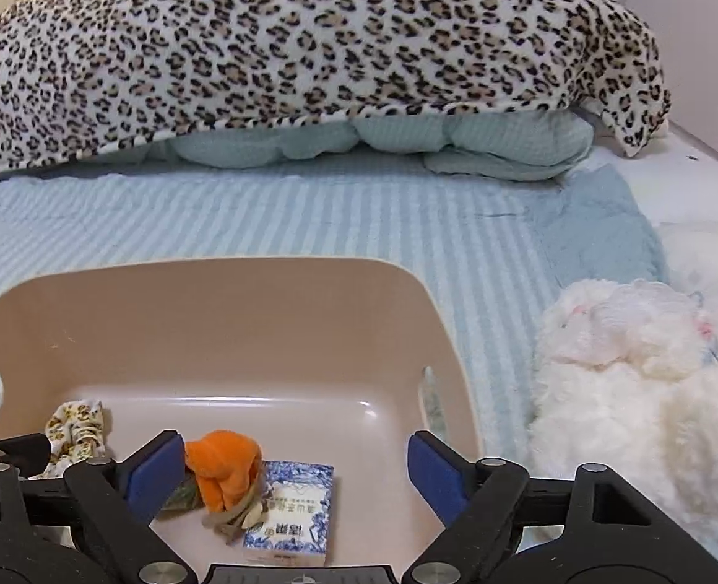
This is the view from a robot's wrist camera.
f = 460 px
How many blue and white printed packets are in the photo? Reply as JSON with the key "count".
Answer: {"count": 1}
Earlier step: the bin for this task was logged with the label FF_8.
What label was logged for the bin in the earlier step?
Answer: The bin was logged with the label FF_8.
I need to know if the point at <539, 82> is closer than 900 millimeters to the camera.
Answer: yes
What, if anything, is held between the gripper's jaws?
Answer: Nothing, the jaws are open
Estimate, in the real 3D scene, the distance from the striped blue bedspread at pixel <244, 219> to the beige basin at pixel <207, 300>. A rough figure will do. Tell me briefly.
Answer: About 297 millimeters apart.
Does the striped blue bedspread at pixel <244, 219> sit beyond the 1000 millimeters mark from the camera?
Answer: no
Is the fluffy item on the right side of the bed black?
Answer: No, the fluffy item on the right is white.
